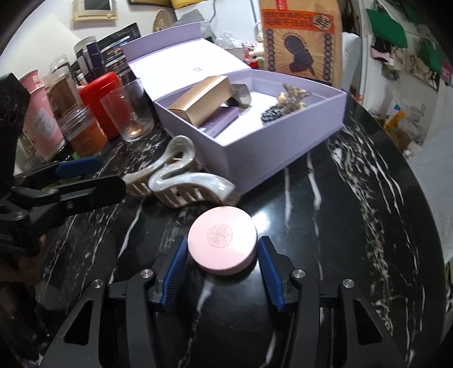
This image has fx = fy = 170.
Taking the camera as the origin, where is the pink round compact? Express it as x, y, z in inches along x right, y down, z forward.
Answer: 0.0, 1.2, 4.6
